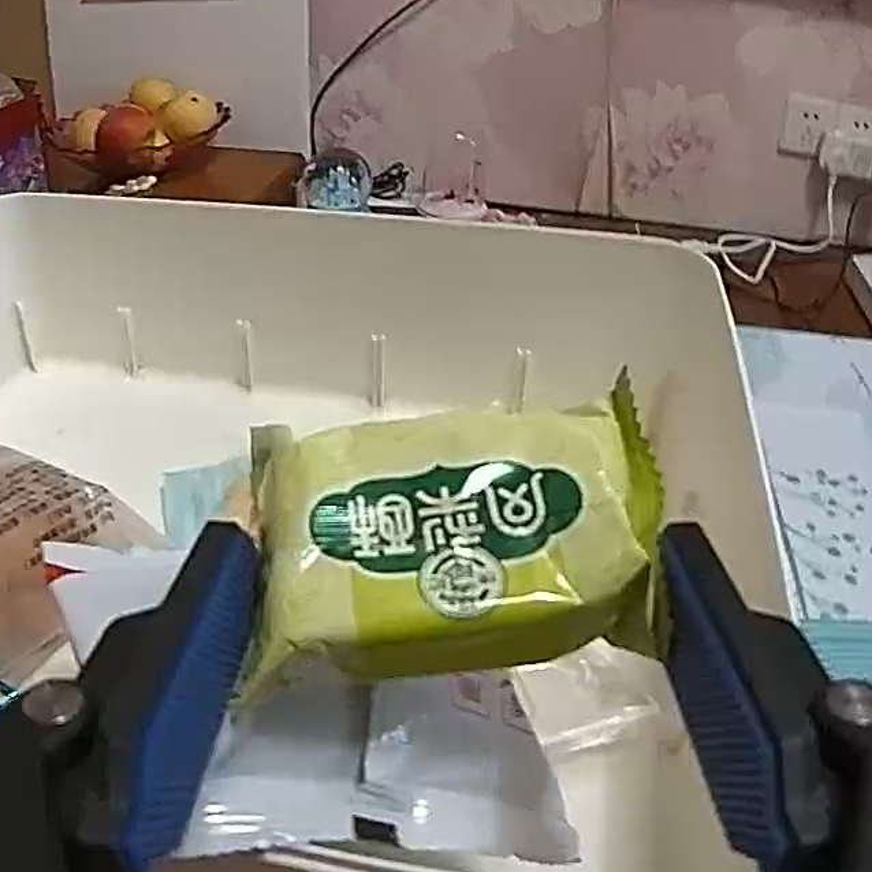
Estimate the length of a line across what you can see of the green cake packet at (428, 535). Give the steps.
Actual span ≈ 5.5 cm
Opposite edges: (266, 553), (660, 511)
Span in the image = √((660 - 266)² + (553 - 511)²) = 396 px
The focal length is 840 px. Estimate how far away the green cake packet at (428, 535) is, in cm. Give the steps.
Distance = focal length · actual span / span in the image = 840 · 5.5 / 396 = 11.7 cm
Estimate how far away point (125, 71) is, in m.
1.210
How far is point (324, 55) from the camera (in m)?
1.261
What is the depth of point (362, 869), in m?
0.107
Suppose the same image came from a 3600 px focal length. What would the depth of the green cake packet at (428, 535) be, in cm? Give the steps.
Distance = focal length · actual span / span in the image = 3600 · 5.5 / 396 = 50.0 cm
